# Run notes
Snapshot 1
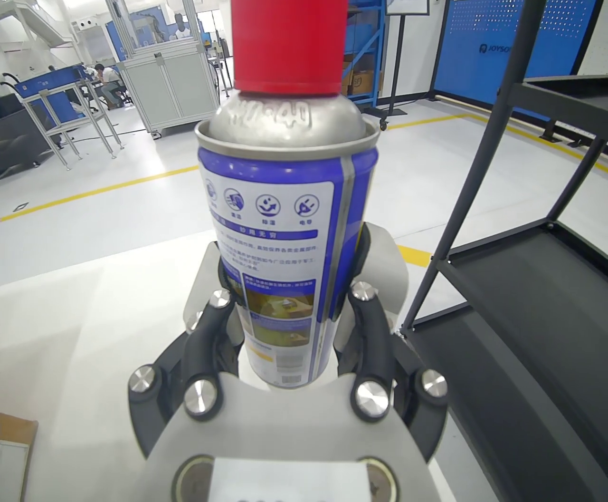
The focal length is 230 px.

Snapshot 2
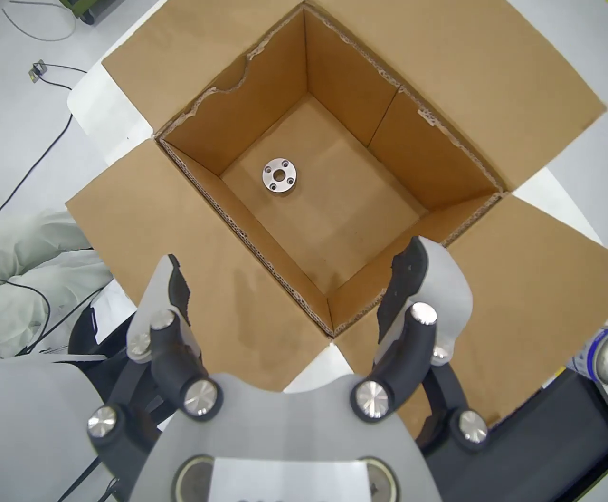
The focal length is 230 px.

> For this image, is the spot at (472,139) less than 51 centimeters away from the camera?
yes
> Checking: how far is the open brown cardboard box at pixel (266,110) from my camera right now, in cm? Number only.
34.6
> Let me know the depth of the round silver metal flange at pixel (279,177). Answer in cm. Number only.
38.1
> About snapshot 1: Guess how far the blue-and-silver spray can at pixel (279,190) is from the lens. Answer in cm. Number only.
6.2
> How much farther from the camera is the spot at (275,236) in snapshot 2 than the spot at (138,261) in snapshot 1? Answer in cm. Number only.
8.7
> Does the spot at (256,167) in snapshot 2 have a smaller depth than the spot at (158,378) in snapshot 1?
no
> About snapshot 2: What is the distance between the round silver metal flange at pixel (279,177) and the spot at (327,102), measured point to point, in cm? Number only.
14.7
